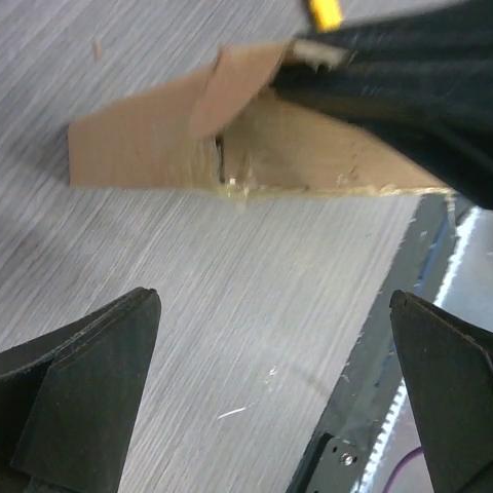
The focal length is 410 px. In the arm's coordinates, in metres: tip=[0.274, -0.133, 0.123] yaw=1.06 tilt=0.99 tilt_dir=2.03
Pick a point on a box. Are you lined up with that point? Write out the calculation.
Box: pixel (215, 130)
Spot straight below the gripper: (149, 263)
Gap right in the picture ~ -0.041 m (as if seen from straight overhead; perspective puts the point's pixel right of the landing spot)
Gap up in the picture ~ 0.051 m
Picture right, in the arm's axes = (cos(yaw), sin(yaw)) = (cos(1.06), sin(1.06)) = (0.489, 0.872)
Picture up, in the arm's axes = (-sin(yaw), cos(yaw)) = (-0.872, 0.489)
Move = gap right * picture right + gap up * picture up = -0.041 * (0.489, 0.872) + 0.051 * (-0.872, 0.489) = (-0.065, -0.011) m
New position = tip + move = (0.274, -0.133) + (-0.065, -0.011) = (0.209, -0.144) m
Distance to move = sqrt((-0.065)**2 + (-0.011)**2) = 0.066 m
Lined up (within 0.02 m)? 0.066 >= 0.02, so no
